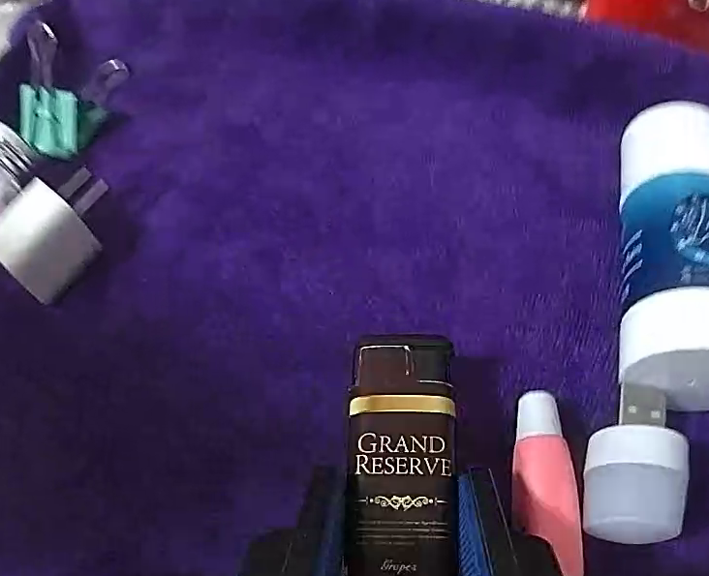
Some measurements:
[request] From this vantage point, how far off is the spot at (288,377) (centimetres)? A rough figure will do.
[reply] around 15 cm
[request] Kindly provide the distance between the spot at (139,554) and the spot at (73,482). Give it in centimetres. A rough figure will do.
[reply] around 3 cm
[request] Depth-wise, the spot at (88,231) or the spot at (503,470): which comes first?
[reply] the spot at (503,470)
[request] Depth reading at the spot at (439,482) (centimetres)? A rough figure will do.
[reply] around 12 cm
